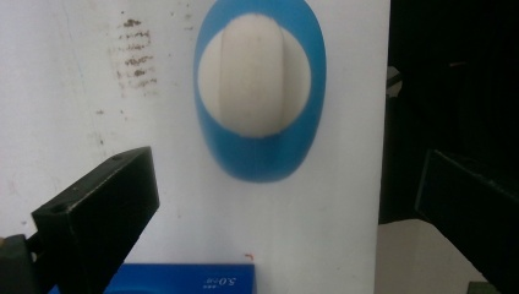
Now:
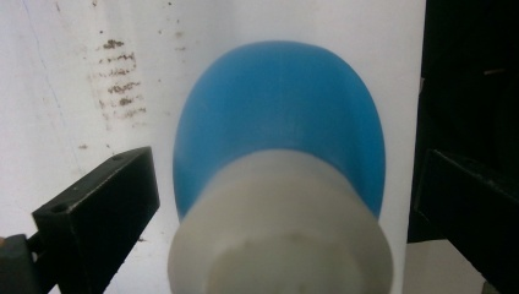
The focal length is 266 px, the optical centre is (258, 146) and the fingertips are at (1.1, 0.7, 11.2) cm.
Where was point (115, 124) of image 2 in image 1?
[129, 92]
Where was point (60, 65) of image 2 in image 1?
[85, 40]
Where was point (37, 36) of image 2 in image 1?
[67, 14]
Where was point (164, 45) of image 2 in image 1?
[175, 25]
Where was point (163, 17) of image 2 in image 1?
[175, 2]
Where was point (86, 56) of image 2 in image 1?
[108, 33]
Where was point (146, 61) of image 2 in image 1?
[159, 38]
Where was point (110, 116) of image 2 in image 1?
[126, 86]
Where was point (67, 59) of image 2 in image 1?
[92, 35]
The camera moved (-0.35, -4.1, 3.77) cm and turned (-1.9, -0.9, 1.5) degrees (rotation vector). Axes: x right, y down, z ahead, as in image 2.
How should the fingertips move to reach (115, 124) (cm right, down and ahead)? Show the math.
In image 1: (129, 92)
Lens distortion: small
Without the rotation = (129, 92) rotated by (1.9, 0.9, -1.5) degrees = (132, 87)
Shift in y = 87 - 124 = -37 px
Pixels from centre = 87 - 146 = -59 px
Depth = (focal length * move down - pixels from centre * move ahead) / shift = (266 * (-4.1) - (-59) * 3.77) / (-37) = (-1090.6 - (-222.43)) / (-37) = -868.17 / (-37) = 23.5 cm
Right of the camera = (x - centre x) * depth / focal length = (115 - 258) * 23.5 / 266 = -12.6 cm
Down from the camera = (y - centre y) * depth / focal length = (124 - 146) * 23.5 / 266 = -1.9 cm
Offset = (right, down, depth) - fingertips = (-12.6, -1.9, 23.5) - (1.1, 0.7, 11.2) = (-13.7, -2.6, 12.3) cm
Is that point where the fingertips would close? no
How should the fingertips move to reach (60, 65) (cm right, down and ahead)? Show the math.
In image 1: (85, 40)
Lens distortion: small
Without the rotation = (85, 40) rotated by (1.9, 0.9, -1.5) degrees = (86, 35)
Shift in y = 35 - 65 = -30 px
Pixels from centre = 35 - 146 = -111 px
Depth = (focal length * move down - pixels from centre * move ahead) / shift = (266 * (-4.1) - (-111) * 3.77) / (-30) = (-1090.6 - (-418.47)) / (-30) = -672.13 / (-30) = 22.4 cm
Right of the camera ~ -16.9 cm
Down from the camera ~ -6.9 cm
Offset = (right, down, depth) - fingertips = (-16.9, -6.9, 22.4) - (1.1, 0.7, 11.2) = (-18.0, -7.6, 11.2) cm
Is that point where the fingertips would close? no
